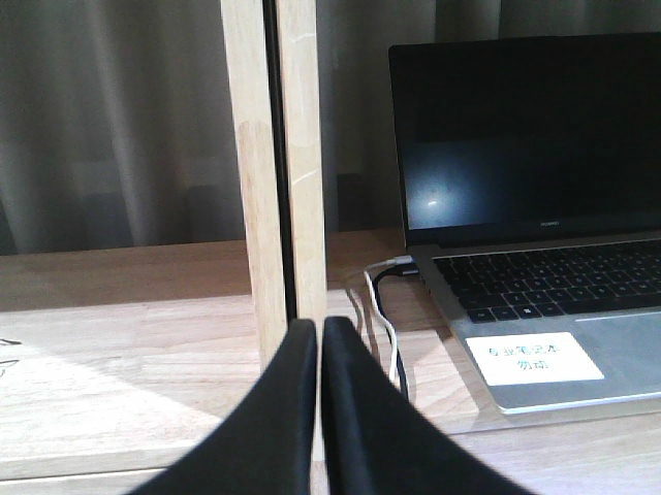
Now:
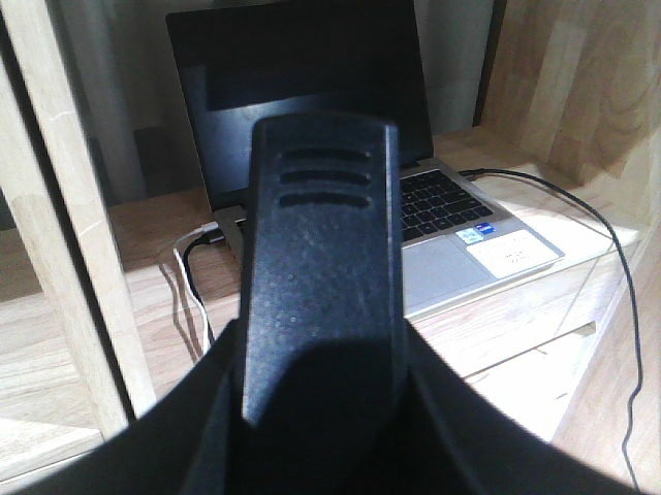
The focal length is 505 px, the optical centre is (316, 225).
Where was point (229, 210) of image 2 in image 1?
[426, 248]
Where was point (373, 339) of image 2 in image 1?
moved
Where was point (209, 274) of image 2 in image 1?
[398, 306]
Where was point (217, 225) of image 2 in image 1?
[411, 259]
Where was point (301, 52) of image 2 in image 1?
[525, 88]
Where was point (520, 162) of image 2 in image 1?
out of view
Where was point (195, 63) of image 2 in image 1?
[411, 94]
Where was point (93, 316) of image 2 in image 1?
[286, 288]
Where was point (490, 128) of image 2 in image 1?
out of view
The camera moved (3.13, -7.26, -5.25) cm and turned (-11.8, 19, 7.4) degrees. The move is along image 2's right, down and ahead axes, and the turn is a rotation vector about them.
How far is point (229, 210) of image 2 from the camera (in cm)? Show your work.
In image 1: (426, 248)
Lens distortion: small
Without the rotation = (426, 248) rotated by (11.8, -19, -7.4) degrees = (252, 140)
Parallax in y = 140 - 210 = -70 px
Pixels from centre = 140 - 225 = -85 px
Depth = (focal length * move down - pixels from centre * move ahead) / parallax = (505 * (-7.26) - (-85) * (-5.25)) / (-70) = (-3666.3 - 446.25) / (-70) = -4112.55 / (-70) = 58.8 cm
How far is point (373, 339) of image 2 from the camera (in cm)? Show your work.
In image 1: it moved, so can't triangulate
Estimated depth ≈ 9.3 cm
